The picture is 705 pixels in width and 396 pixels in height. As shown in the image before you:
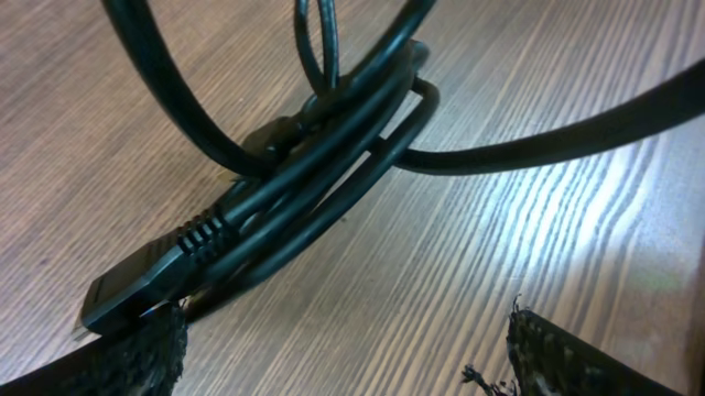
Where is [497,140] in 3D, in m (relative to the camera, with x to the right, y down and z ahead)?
(0.103, -0.042, 0.254)

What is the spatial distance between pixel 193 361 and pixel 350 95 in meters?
0.159

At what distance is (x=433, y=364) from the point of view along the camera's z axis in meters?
0.206

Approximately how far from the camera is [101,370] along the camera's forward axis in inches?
2.53

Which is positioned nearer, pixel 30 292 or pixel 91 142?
pixel 30 292

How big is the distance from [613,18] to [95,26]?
0.401 metres

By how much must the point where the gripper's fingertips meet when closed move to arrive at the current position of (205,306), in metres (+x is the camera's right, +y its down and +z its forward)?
(-0.039, -0.004, 0.002)

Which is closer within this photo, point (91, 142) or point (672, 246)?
point (91, 142)

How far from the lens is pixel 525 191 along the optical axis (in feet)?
0.818

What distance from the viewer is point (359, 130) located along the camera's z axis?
0.091m

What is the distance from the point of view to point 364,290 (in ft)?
0.676

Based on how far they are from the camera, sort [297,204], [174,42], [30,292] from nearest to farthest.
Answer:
[297,204]
[30,292]
[174,42]

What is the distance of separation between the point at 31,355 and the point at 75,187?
0.081 m

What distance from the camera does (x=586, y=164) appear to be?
26.9cm

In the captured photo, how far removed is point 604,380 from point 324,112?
8.1 cm

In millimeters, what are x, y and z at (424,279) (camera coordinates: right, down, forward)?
(43, 49, 217)

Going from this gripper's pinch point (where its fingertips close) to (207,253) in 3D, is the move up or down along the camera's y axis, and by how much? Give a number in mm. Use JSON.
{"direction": "up", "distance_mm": 21}

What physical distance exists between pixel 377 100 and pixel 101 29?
20.2 cm

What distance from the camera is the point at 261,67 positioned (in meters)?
0.222

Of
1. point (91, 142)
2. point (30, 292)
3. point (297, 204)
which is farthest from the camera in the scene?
point (91, 142)

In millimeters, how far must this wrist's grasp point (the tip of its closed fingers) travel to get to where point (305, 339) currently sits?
109

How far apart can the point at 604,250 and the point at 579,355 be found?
231 millimetres

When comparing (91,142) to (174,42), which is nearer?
(91,142)

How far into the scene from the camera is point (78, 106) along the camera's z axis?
19.2cm

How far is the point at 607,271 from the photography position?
251mm

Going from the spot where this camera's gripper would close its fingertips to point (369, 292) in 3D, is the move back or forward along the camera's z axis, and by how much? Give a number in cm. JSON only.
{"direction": "forward", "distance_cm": 11.1}

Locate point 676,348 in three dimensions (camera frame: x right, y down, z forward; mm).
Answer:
(229, 106, 251)
